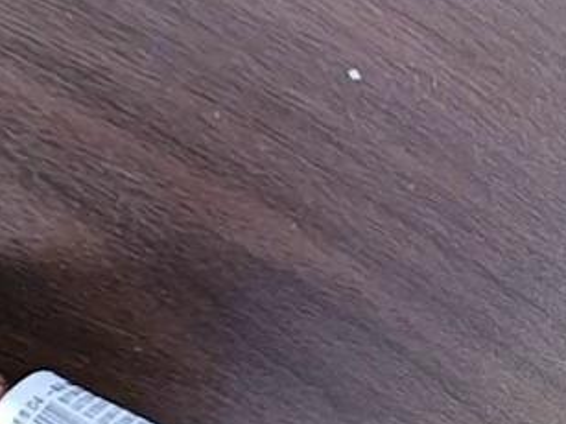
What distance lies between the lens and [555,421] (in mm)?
160

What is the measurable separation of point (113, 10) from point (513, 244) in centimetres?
10.9

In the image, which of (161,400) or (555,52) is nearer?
(161,400)

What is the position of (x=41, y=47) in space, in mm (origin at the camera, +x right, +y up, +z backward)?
(-47, 33, -114)

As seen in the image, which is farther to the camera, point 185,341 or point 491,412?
point 491,412

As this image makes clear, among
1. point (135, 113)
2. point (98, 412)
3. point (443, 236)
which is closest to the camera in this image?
point (98, 412)

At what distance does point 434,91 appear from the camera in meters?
0.141

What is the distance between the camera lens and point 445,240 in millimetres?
144

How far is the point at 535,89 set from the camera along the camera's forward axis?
15.1 cm

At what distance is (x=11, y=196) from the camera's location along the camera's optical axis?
114 mm

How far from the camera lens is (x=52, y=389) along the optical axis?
92 mm

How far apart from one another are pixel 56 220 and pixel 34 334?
2.4 cm

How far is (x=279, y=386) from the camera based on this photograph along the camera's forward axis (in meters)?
0.133

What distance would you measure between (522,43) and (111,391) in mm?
128

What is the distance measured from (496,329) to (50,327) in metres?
0.106

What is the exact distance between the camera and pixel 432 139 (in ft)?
0.465

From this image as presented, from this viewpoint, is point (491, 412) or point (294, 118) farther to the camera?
point (491, 412)

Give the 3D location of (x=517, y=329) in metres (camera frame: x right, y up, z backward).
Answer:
(0.061, -0.030, -0.152)

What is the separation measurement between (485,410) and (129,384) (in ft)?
0.295

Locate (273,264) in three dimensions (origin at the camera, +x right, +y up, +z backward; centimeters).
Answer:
(-0.2, -1.1, -13.1)

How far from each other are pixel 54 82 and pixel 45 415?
0.064 metres

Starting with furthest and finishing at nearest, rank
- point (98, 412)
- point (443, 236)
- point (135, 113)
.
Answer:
1. point (443, 236)
2. point (135, 113)
3. point (98, 412)

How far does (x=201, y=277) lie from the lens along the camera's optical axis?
12.7cm
